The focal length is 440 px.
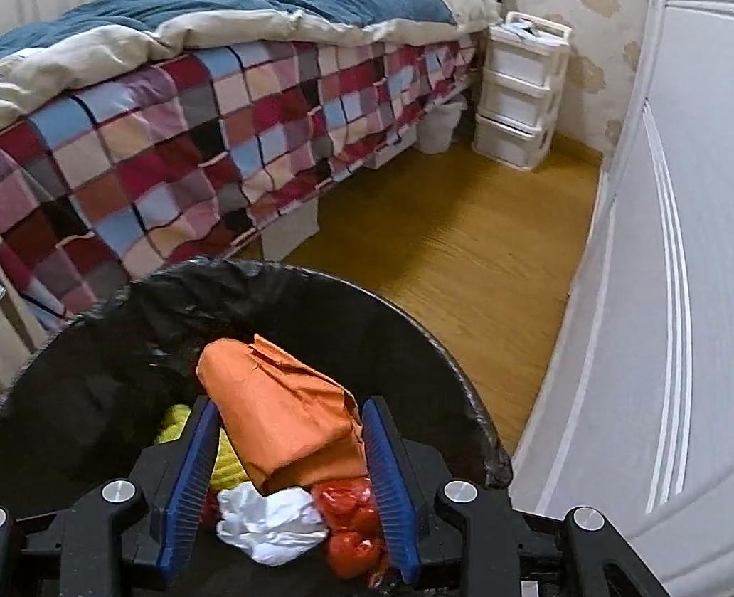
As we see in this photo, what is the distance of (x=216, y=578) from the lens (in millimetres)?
225

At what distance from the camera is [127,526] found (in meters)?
0.063

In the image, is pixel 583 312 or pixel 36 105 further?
pixel 583 312

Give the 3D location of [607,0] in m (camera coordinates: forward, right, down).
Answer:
(1.254, 1.028, -1.159)

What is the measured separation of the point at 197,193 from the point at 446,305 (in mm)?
668

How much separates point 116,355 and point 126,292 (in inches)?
1.64

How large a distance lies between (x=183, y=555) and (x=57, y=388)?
8.51 inches

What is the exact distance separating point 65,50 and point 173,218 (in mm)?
299

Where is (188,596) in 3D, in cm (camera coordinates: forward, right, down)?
(20.4, -9.9, 18.2)

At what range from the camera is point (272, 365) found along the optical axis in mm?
116

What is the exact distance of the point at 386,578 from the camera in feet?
0.772

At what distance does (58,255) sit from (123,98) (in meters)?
0.219

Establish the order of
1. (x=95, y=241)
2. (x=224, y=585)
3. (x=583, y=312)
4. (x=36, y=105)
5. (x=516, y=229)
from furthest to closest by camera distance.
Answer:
(x=516, y=229)
(x=583, y=312)
(x=95, y=241)
(x=36, y=105)
(x=224, y=585)

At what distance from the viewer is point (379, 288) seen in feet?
3.611

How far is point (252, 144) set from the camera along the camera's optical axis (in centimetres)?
69.0

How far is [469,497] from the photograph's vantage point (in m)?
0.076

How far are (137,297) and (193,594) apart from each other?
0.629ft

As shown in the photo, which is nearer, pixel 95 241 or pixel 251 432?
pixel 251 432

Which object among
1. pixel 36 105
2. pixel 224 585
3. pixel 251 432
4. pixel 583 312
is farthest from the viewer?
pixel 583 312

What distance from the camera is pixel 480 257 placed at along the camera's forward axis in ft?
3.995

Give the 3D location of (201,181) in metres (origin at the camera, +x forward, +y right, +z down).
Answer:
(0.621, -0.249, -0.181)

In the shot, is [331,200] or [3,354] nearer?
[3,354]

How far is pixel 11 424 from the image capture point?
18.3 centimetres
